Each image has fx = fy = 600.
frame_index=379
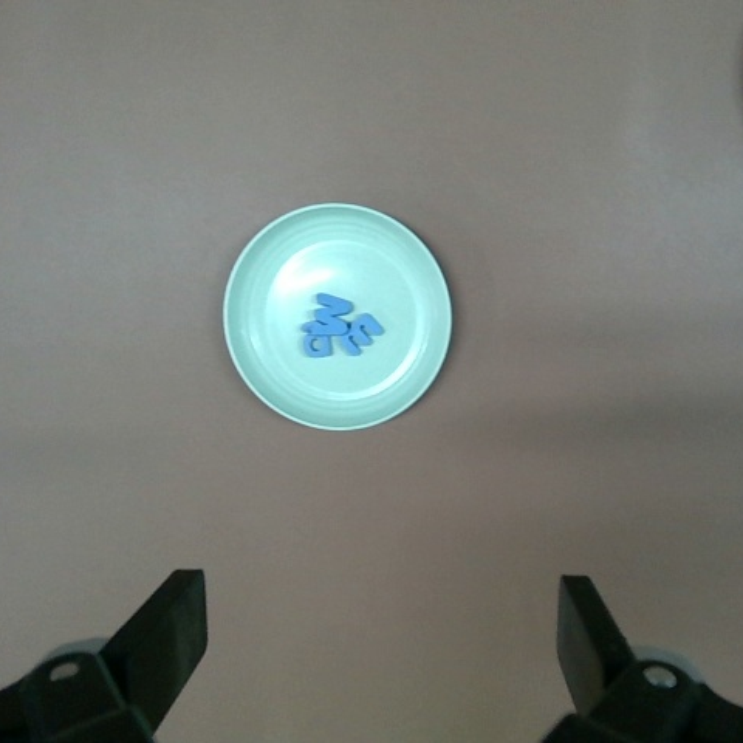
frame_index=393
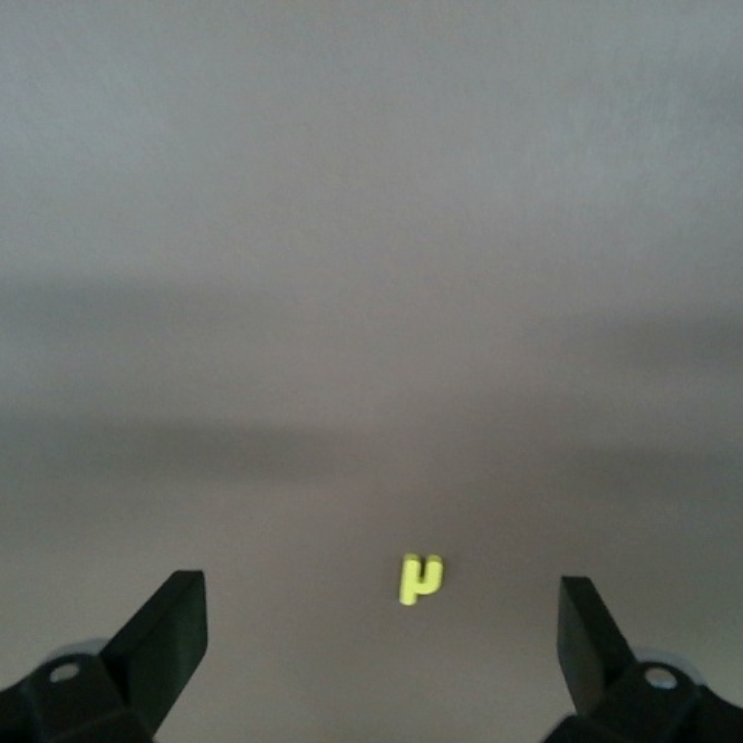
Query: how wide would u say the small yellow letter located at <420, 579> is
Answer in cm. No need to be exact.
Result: 3 centimetres
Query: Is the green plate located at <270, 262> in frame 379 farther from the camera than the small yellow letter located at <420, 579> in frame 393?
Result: Yes
